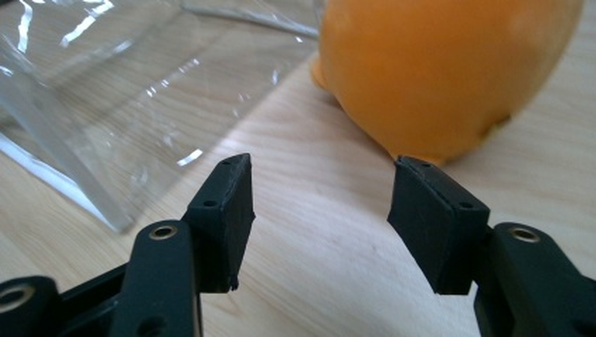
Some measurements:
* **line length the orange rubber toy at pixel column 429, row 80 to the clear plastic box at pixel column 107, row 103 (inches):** 10.1
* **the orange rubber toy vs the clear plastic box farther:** clear plastic box
